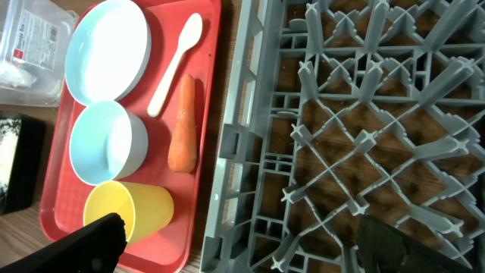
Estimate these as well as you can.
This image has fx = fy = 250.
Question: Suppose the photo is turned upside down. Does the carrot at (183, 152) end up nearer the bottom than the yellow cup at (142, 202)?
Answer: Yes

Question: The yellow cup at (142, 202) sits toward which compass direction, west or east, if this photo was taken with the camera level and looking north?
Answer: West

